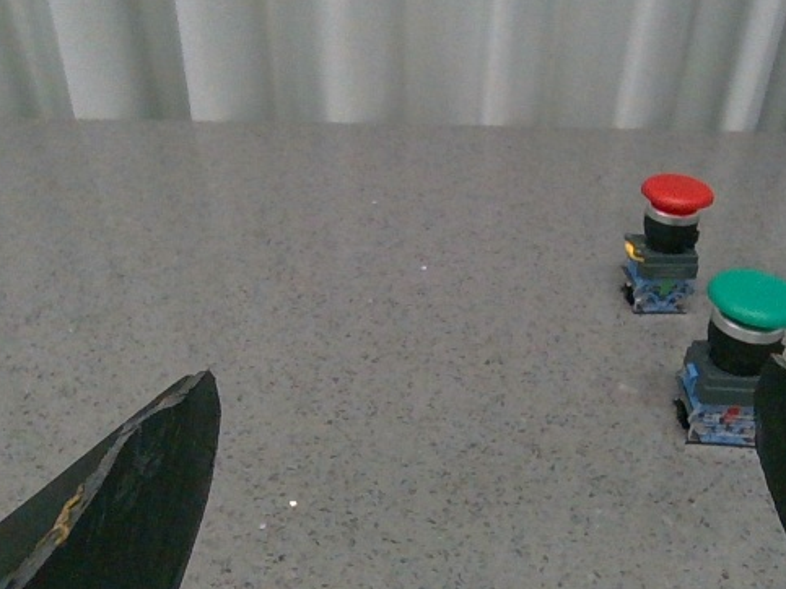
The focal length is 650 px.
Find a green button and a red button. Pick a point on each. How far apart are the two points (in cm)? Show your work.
Green button: pixel (754, 298), depth: about 26.2 cm
Red button: pixel (674, 192), depth: about 35.4 cm
Gap across the image: about 5.1 cm
Depth gap = 35.4 - 26.2 = 9.2 cm
Straight-line distance = sqrt(gap across the image^2 + depth gap^2) = sqrt(5.1^2 + 9.2^2) = 10.5 cm
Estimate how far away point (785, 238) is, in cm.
46.8
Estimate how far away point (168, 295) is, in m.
0.400
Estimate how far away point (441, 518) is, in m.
0.260
